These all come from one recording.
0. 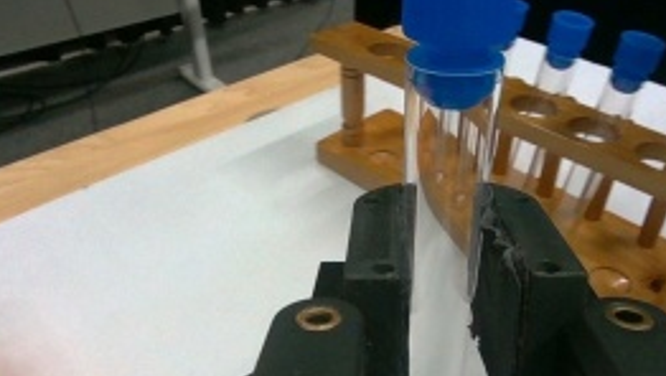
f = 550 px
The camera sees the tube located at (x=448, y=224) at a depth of 8 centimeters.
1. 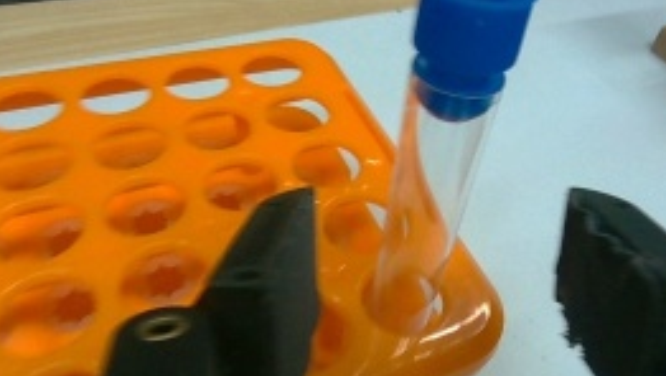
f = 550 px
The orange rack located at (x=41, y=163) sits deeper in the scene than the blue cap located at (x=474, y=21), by 7 centimeters.
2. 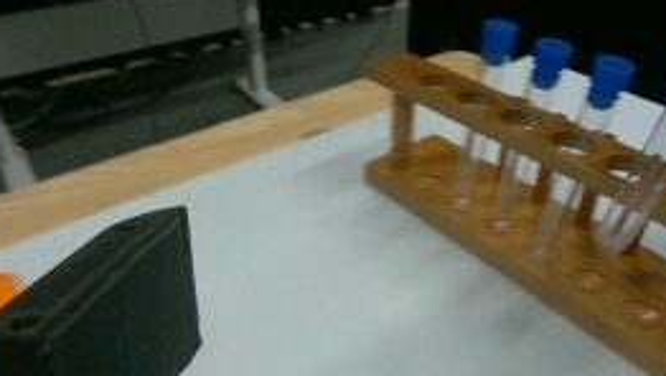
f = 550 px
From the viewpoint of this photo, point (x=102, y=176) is 44 centimeters away.
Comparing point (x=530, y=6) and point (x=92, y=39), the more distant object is point (x=92, y=39).
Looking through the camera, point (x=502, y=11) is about 126 centimeters away.
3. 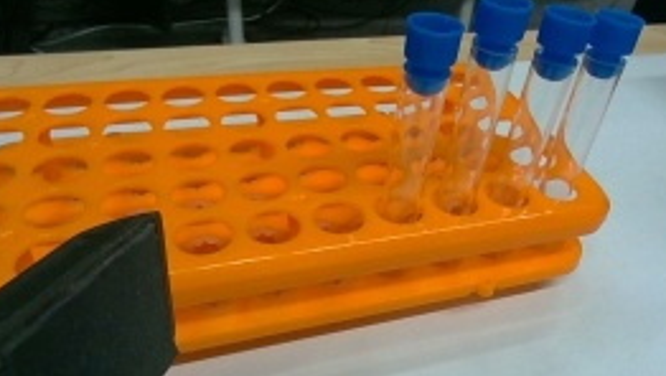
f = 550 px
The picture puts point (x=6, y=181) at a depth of 21 centimeters.
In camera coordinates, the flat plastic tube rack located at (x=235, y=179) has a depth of 21 centimeters.
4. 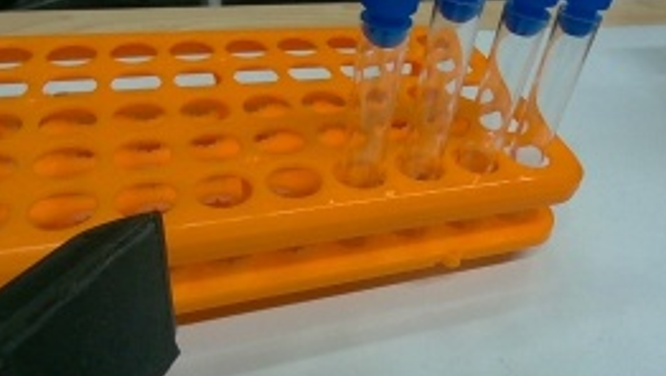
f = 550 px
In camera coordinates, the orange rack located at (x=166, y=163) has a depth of 19 centimeters.
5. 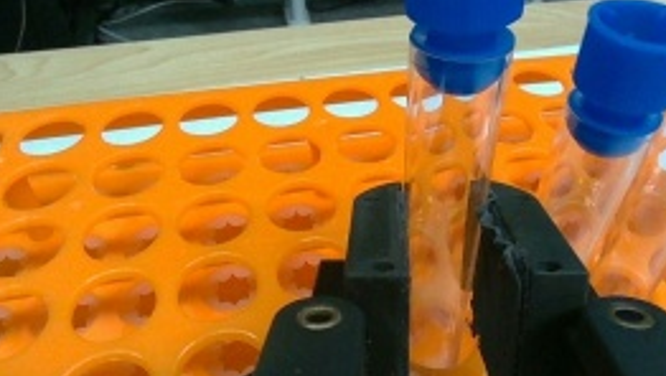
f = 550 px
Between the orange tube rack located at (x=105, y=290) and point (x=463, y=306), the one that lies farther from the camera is the orange tube rack located at (x=105, y=290).
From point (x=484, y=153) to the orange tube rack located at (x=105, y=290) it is 10 centimeters.
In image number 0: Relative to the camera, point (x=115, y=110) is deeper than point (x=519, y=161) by 140 centimeters.
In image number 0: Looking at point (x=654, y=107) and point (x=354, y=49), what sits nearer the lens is point (x=354, y=49).
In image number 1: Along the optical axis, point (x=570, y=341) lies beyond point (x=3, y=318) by 5 centimeters.
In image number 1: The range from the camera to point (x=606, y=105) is 26 centimeters.
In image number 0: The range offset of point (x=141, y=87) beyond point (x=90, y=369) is 162 centimeters.
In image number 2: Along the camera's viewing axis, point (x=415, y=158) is 38 centimeters out.
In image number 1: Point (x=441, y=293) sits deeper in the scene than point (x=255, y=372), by 5 centimeters.
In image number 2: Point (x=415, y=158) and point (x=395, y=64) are 7 centimeters apart.
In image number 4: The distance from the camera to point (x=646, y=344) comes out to 20 centimeters.
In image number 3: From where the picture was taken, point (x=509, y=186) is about 21 centimeters away.
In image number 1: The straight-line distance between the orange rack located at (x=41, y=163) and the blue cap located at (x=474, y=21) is 12 centimeters.
